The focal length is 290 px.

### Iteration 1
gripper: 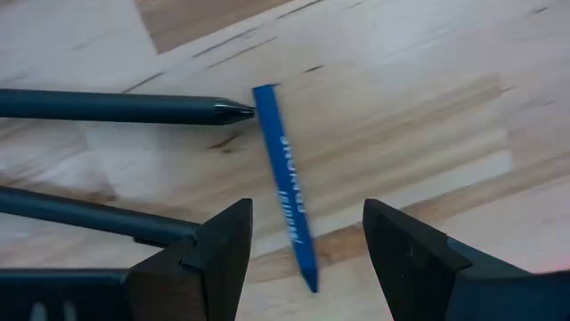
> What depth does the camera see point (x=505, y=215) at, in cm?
12.1

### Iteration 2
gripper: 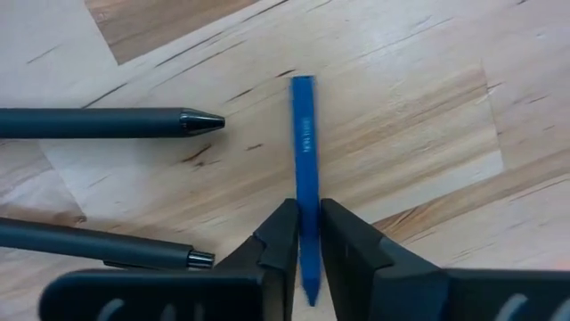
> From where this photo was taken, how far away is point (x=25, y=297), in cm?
11.6

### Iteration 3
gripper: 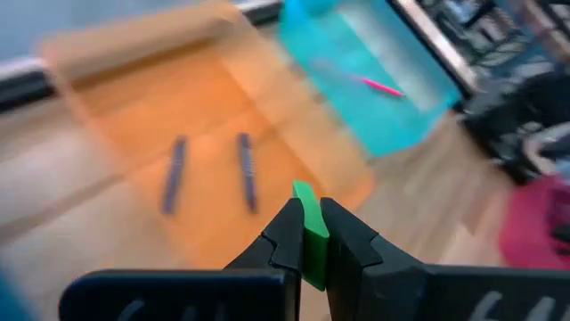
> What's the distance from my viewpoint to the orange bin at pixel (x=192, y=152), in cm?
29.4

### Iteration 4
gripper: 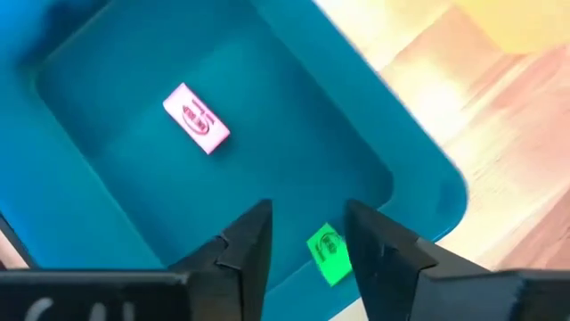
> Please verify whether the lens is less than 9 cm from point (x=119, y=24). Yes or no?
No
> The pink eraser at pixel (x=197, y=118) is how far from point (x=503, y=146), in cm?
20.2
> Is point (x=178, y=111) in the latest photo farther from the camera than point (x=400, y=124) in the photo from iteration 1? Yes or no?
Yes
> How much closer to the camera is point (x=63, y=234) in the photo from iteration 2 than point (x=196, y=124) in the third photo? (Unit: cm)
20.4
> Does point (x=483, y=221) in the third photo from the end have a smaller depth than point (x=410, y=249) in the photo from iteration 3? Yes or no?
Yes
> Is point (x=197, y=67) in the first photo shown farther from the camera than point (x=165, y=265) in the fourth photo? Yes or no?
No
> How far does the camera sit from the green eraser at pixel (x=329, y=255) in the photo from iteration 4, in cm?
16.3
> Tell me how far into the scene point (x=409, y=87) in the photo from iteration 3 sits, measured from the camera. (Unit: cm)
51.6
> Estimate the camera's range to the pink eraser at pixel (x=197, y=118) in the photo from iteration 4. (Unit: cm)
19.4
